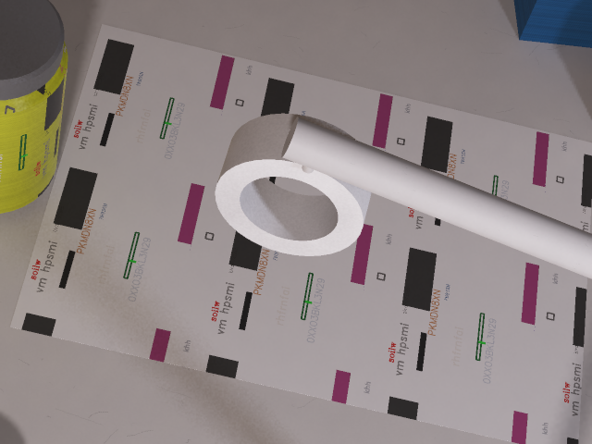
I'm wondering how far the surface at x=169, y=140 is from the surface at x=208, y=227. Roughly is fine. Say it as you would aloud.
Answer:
six centimetres
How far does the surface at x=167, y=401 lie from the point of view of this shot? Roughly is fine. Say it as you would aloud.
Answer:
eighty-one centimetres
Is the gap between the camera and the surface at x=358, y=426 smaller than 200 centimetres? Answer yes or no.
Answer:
yes
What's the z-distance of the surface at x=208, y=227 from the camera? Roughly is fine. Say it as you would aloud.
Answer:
eighty-seven centimetres
